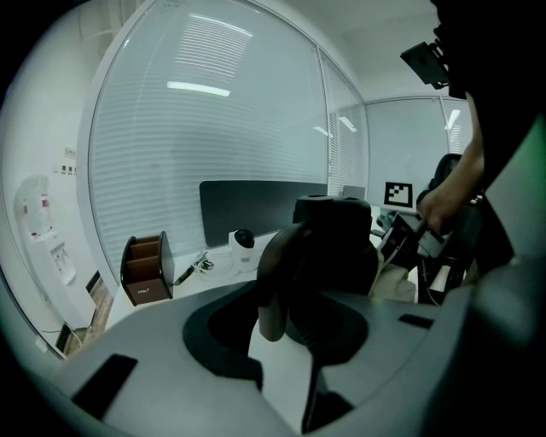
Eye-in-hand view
How far is the spot at pixel (330, 190) to the curved handle at (275, 281)?
(1) 1.688 m
(2) 1.028 m
Answer: (2) 1.028 m
How far is the spot at pixel (272, 217) to the spot at pixel (166, 145)?
(1) 0.514 m
(2) 1.072 m
Answer: (1) 0.514 m
How far is the spot at pixel (173, 216) to the spot at pixel (289, 176)?
(1) 0.892 m
(2) 0.573 m
Answer: (2) 0.573 m
